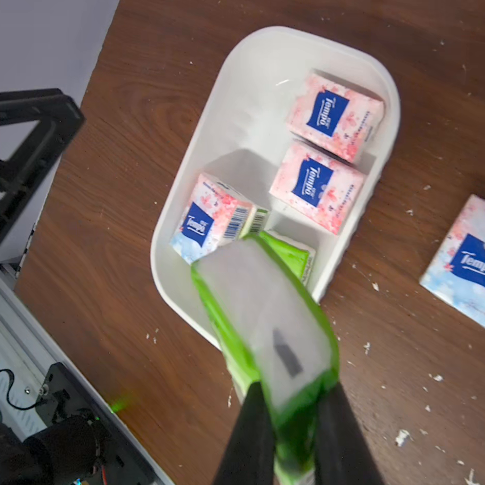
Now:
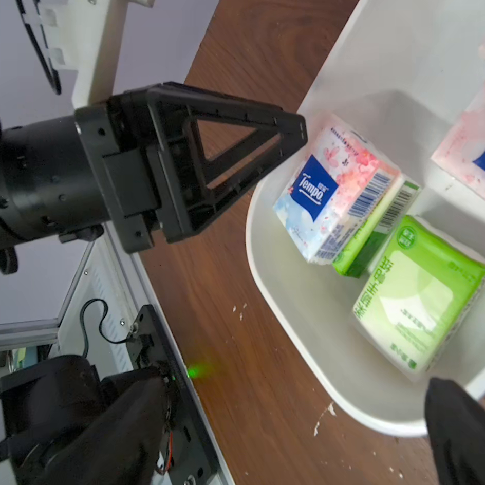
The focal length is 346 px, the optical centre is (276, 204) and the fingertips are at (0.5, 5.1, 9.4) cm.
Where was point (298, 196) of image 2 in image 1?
[188, 232]
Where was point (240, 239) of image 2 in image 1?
[146, 276]
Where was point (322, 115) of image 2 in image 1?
[196, 172]
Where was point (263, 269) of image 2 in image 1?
[170, 291]
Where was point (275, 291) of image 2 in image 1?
[182, 305]
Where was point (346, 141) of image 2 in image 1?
[214, 189]
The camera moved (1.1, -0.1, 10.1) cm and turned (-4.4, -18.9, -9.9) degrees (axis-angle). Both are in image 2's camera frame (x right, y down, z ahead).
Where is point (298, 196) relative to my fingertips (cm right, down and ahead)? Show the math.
Same point in image 1: (188, 232)
Lens distortion: small
Corrected for the turn = (188, 232) rotated by (4.4, 18.9, 9.9) degrees = (302, 200)
Parallax in x = 302 - 298 = 4 px, too small to triangulate
Depth by eye ~ 22.9 cm
Right of the camera = (x - centre x) * depth / focal length = (298 - 276) * 22.9 / 346 = 1.5 cm
Down from the camera = (y - centre y) * depth / focal length = (196 - 204) * 22.9 / 346 = -0.5 cm
Offset = (right, down, depth) - fingertips = (1.5, -0.5, 22.9) - (0.5, 5.1, 9.4) = (1.0, -5.6, 13.5) cm
Between the fingers? no
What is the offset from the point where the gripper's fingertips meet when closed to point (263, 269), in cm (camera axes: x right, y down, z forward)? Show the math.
Same point in image 1: (170, 291)
Lens distortion: small, but non-square pixels can throw off triangulation
Depth by eye ~ 22.9 cm
Right of the camera ~ -0.9 cm
Down from the camera ~ 4.0 cm
Offset = (right, down, depth) - fingertips = (-0.9, 4.0, 22.9) - (0.5, 5.1, 9.4) = (-1.4, -1.1, 13.5) cm
Between the fingers? no
